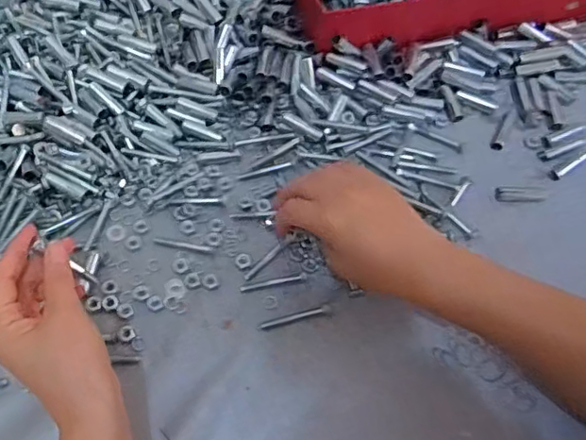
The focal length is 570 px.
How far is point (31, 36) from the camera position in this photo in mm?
542

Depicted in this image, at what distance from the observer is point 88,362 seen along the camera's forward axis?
329 millimetres

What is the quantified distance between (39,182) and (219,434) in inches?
10.34

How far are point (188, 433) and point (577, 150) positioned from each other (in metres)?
0.424

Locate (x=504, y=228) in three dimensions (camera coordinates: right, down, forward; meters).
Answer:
(0.178, 0.009, 0.522)

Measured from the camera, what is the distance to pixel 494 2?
2.076ft

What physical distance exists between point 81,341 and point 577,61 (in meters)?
0.530

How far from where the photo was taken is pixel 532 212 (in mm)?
536

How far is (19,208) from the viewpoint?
463 millimetres

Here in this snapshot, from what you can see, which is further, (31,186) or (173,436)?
(31,186)

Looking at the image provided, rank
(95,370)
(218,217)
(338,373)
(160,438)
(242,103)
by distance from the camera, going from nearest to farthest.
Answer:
1. (95,370)
2. (160,438)
3. (338,373)
4. (218,217)
5. (242,103)

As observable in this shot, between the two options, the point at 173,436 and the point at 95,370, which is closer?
the point at 95,370

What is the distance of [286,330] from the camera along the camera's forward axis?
18.06 inches

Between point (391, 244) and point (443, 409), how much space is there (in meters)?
0.140

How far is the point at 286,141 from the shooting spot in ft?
1.781

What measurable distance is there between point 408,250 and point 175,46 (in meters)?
0.314

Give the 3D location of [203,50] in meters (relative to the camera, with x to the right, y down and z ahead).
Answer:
(-0.087, -0.162, 0.555)

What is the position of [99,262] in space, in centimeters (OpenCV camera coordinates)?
(-16.4, 3.6, 46.7)

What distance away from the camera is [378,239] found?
1.333 ft

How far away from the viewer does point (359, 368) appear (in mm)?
452

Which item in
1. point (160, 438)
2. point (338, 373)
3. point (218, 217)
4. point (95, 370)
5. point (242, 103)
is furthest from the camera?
point (242, 103)

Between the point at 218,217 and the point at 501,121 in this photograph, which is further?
the point at 501,121

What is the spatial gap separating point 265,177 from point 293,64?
0.408 ft
